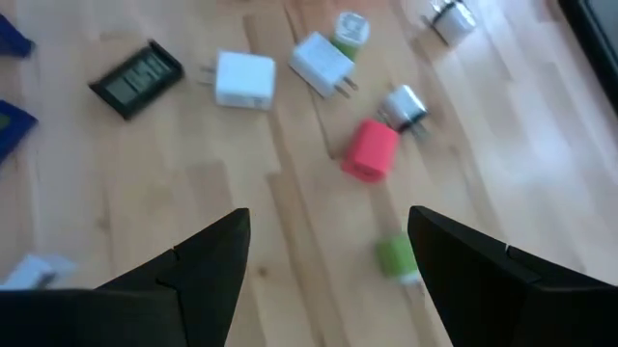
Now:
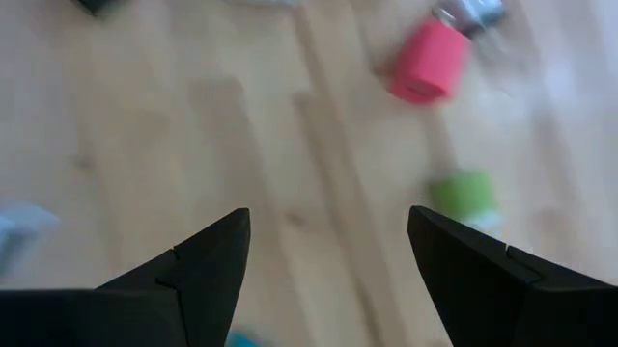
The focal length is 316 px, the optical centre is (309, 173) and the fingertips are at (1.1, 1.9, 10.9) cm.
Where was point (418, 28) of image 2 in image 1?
[361, 124]
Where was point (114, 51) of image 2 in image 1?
[136, 142]
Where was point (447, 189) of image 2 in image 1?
[390, 249]
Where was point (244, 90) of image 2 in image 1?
[228, 170]
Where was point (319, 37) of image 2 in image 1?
[287, 130]
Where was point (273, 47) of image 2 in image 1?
[252, 139]
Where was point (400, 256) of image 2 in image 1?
[351, 306]
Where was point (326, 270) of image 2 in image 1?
[289, 317]
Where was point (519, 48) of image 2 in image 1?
[440, 140]
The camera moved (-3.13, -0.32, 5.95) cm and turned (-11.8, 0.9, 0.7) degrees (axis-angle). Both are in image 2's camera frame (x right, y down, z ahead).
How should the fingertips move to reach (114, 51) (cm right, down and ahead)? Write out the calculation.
In image 1: (136, 142)
Lens distortion: small
With the camera's turn undone = (136, 142) rotated by (11.8, -0.9, -0.7) degrees = (121, 76)
Disparity in y = 76 − 51 = 25 px
Pixels from centre = 76 − 173 = -97 px
Depth = (focal length × move down − pixels from centre × move ahead) / disparity = (316 × (-0.32) − (-97) × 5.95) / 25 = (-101.12 − (-577.15)) / 25 = 476.03 / 25 = 19.0 cm
Right of the camera ≈ -11.9 cm
Down from the camera ≈ -7.4 cm
Offset = (right, down, depth) − fingertips = (-11.9, -7.4, 19.0) − (1.1, 1.9, 10.9) = (-13.0, -9.3, 8.1) cm
Between the fingers? no
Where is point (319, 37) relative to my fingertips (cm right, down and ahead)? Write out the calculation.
In image 1: (287, 130)
Lens distortion: small
With the camera's turn undone = (287, 130) rotated by (11.8, -0.9, -0.7) degrees = (280, 61)
Disparity in x = 280 − 319 = -39 px
Pixels from centre = 280 − 309 = -29 px
Depth = (focal length × move right − pixels from centre × move ahead) / disparity = (316 × (-3.13) − (-29) × 5.95) / (-39) = (-989.08 − (-172.55)) / (-39) = -816.53 / (-39) = 20.9 cm
Right of the camera = (x − centre x) × depth / focal length = (319 − 309) × 20.9 / 316 = 0.7 cm
Down from the camera = (y − centre y) × depth / focal length = (37 − 173) × 20.9 / 316 = -9.0 cm
Offset = (right, down, depth) − fingertips = (0.7, -9.0, 20.9) − (1.1, 1.9, 10.9) = (-0.4, -10.9, 10.0) cm
Between the fingers? no
